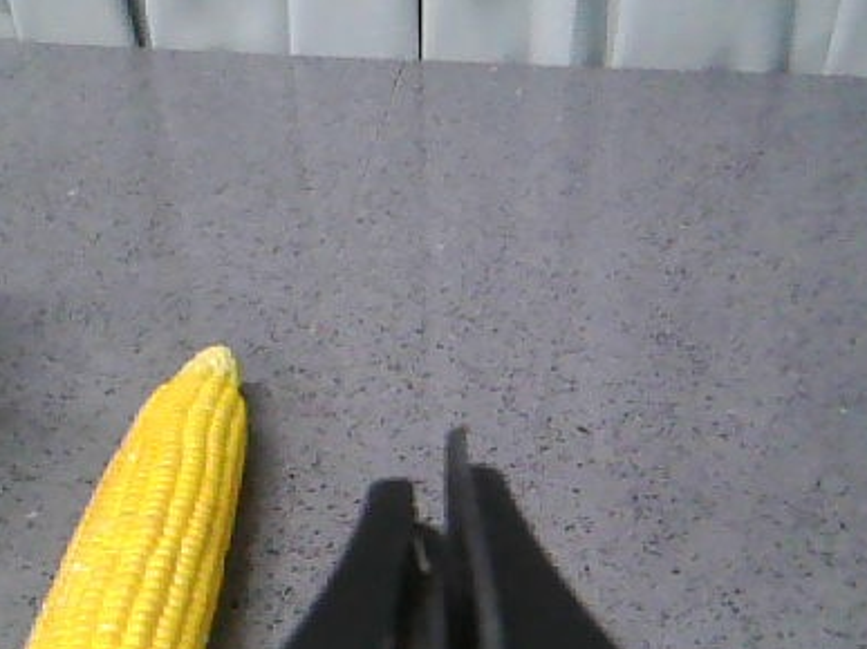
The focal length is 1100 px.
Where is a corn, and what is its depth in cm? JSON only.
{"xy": [133, 587], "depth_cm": 32.4}
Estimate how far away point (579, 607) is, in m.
0.086
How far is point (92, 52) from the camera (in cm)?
76.1
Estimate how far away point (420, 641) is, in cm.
9.0
